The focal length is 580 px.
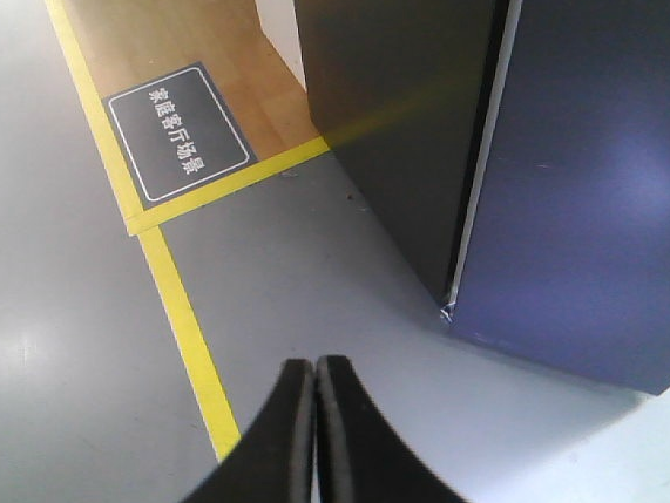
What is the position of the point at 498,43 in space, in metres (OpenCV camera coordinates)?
(0.170, -0.217, 0.606)

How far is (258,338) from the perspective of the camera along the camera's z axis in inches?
47.47

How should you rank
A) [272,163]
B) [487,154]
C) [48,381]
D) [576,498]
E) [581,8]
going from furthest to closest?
1. [272,163]
2. [48,381]
3. [576,498]
4. [487,154]
5. [581,8]

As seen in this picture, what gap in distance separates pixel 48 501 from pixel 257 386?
0.443 meters

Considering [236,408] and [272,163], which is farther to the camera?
[272,163]

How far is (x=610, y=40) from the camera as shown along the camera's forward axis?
520 millimetres

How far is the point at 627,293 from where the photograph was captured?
0.790 m

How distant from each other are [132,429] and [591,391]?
88.0cm

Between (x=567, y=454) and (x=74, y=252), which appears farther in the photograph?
(x=74, y=252)

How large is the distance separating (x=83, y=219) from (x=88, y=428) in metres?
0.527

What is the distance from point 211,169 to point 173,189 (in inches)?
4.29

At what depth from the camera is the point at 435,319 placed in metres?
1.184

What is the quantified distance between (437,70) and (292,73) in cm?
91.2

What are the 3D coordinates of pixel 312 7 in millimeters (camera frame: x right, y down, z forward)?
(-41, -451, 1055)

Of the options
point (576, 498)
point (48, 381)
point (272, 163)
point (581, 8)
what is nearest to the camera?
point (581, 8)

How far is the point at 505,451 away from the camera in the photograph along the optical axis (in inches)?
41.14

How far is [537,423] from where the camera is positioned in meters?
1.064

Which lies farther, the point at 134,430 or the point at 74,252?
the point at 74,252

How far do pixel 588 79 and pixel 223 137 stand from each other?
108.4cm

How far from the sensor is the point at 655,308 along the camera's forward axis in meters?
0.785

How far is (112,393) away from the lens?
1.187 metres

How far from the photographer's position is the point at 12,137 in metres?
1.596

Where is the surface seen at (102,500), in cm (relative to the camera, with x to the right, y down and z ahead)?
(-43.6, 46.7, 108.3)
